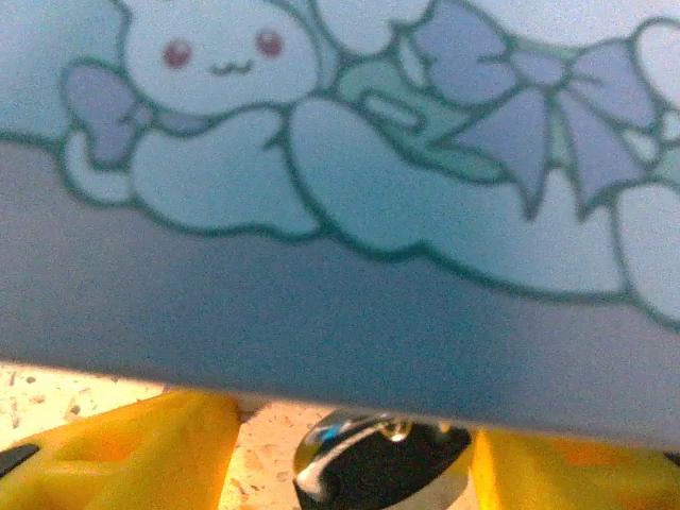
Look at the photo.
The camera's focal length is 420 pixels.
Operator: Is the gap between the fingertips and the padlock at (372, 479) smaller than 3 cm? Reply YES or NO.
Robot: YES
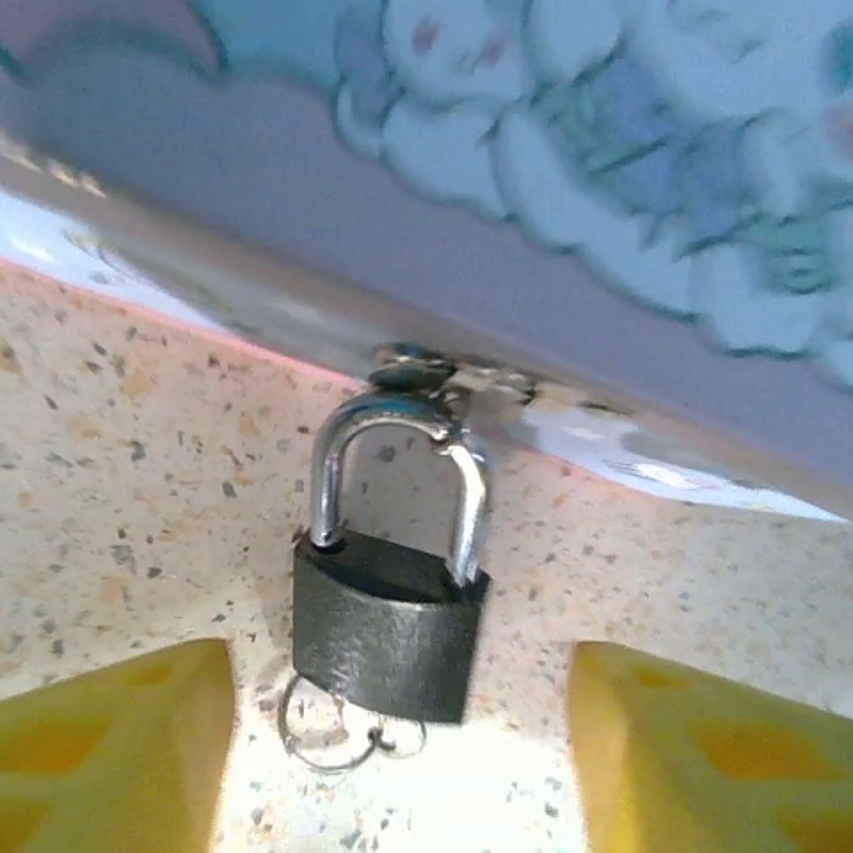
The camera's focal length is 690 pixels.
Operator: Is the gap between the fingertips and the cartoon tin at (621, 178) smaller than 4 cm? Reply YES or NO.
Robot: NO
